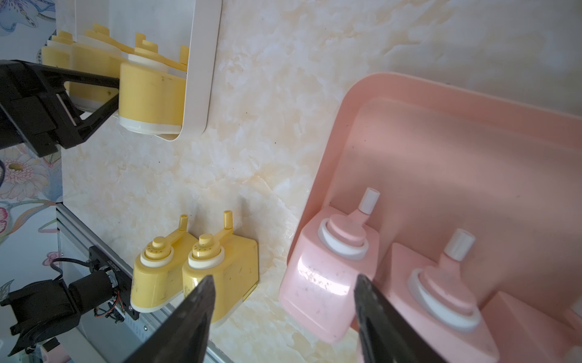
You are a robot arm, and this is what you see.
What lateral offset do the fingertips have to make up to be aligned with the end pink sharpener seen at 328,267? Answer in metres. 0.027 right
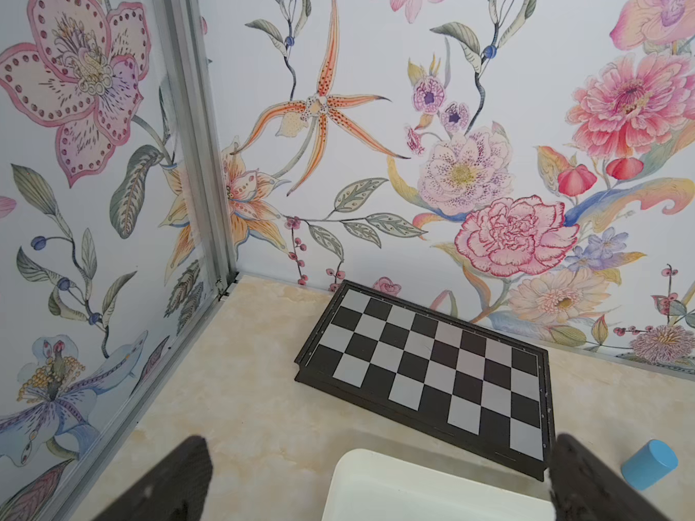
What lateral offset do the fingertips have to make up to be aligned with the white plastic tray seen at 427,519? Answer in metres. 0.046 right
